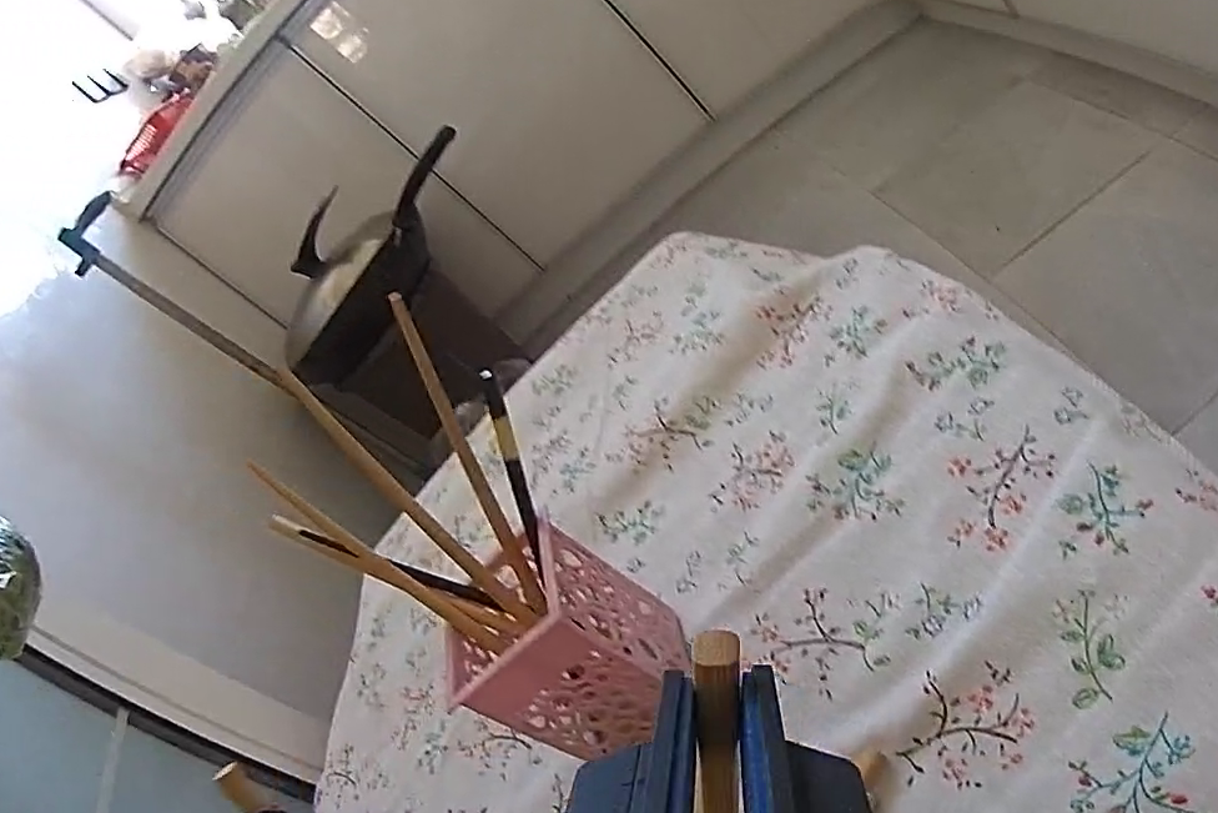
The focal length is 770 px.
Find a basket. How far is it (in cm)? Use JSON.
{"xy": [575, 682], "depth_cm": 33.4}
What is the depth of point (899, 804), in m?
0.284
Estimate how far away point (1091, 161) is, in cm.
75.8
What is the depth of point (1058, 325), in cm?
68.4
